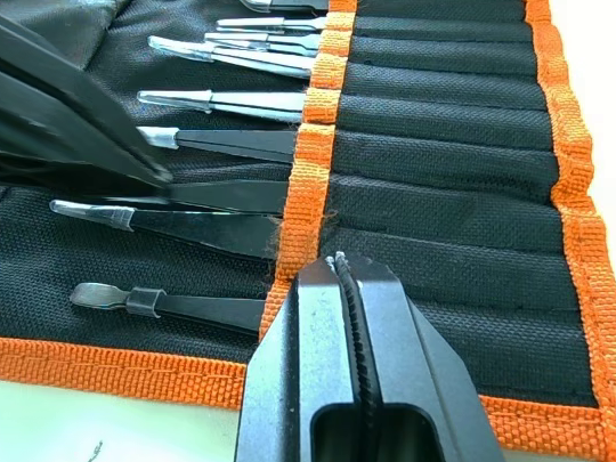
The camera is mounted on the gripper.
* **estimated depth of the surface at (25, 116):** 9.5 cm.
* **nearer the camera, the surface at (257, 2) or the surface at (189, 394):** The surface at (189, 394).
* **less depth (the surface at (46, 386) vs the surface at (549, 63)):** The surface at (46, 386).
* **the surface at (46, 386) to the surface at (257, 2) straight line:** 14.3 cm.
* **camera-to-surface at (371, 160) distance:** 12.1 cm.
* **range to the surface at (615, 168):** 11.8 cm.
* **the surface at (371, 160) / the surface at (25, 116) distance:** 8.3 cm.
